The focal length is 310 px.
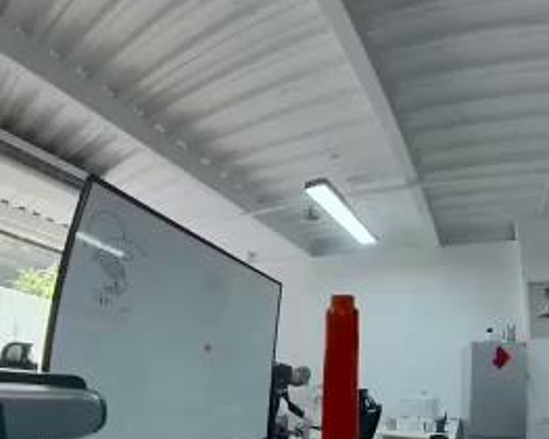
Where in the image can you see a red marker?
(339, 391)

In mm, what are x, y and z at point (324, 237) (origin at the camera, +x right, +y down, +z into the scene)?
(631, 215, 4002)

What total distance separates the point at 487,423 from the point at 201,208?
357.7 centimetres

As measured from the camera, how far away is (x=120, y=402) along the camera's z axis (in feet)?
2.553

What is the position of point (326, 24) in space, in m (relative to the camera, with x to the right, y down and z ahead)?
(0.226, -1.000, 1.544)

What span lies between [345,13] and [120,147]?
2.171m

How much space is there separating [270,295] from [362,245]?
96.88 inches

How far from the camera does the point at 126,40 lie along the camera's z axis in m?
1.779

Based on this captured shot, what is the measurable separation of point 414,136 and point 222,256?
5.359ft

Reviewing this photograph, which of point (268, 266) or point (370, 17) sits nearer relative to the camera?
point (370, 17)

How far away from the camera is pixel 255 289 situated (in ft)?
4.947

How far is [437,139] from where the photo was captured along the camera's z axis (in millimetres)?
2104

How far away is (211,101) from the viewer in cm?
218.4

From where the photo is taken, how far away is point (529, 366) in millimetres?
2015

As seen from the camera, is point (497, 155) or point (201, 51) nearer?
point (201, 51)

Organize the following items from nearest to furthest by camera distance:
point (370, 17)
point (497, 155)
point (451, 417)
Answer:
point (370, 17) < point (497, 155) < point (451, 417)

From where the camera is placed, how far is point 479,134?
1.946 meters

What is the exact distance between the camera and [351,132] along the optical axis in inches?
88.36
